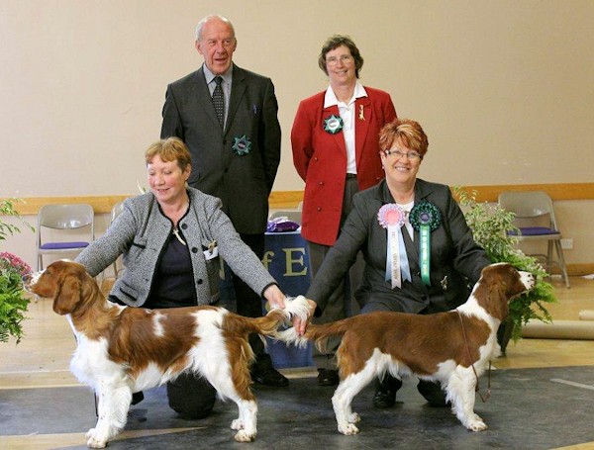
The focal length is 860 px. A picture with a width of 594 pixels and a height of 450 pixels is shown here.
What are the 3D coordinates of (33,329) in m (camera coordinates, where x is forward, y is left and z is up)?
(6.38, 1.96, -0.78)

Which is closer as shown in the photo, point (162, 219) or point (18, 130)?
point (162, 219)

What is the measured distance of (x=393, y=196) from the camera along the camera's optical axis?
390 centimetres

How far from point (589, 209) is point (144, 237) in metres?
6.30

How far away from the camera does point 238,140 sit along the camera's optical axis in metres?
4.44

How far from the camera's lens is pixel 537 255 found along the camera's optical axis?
869cm

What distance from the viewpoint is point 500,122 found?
8664 millimetres

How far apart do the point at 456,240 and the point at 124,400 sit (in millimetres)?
1622

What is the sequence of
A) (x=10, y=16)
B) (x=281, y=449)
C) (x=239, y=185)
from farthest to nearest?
(x=10, y=16) → (x=239, y=185) → (x=281, y=449)

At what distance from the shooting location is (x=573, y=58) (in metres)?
8.75

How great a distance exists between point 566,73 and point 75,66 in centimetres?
489

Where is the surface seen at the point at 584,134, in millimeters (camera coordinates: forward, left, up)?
(8781, -2939, 931)

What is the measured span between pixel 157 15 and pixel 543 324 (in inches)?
186

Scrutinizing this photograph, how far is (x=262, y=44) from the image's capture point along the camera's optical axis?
8.35m

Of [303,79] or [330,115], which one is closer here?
[330,115]

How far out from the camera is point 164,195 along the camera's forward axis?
12.1 ft

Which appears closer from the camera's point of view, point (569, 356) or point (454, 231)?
point (454, 231)

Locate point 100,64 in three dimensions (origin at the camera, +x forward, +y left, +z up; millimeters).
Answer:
(8211, 1878, 1533)

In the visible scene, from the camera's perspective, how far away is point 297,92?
840 cm

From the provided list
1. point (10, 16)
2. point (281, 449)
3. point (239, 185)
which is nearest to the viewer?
point (281, 449)

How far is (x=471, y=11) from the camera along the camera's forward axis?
8.55m

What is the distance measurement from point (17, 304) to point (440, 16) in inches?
219

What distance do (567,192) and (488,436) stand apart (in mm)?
5836
